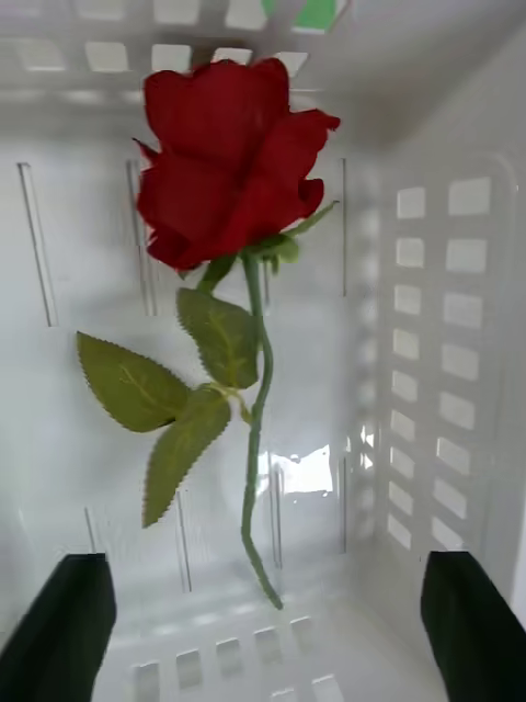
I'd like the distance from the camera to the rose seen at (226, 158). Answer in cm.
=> About 14.2 cm from the camera.
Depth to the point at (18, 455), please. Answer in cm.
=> It's about 21.8 cm away.
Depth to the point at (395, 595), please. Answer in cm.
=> The point at (395, 595) sits about 28.2 cm away.
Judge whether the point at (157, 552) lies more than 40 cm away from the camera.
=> no
